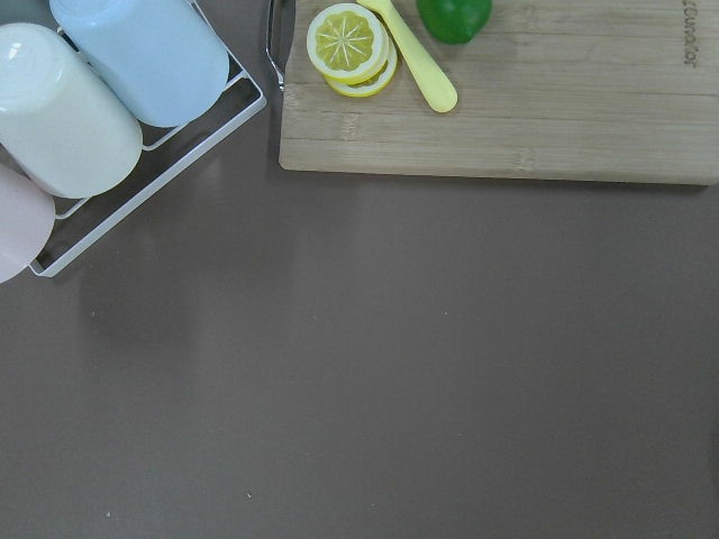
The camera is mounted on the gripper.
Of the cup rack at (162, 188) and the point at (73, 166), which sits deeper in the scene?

cup rack at (162, 188)

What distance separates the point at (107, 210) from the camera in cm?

41.6

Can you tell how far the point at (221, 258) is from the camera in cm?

41.0

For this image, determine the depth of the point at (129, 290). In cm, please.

41.3

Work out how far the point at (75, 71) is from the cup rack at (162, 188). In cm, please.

14.8

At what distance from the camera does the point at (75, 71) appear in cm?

27.8

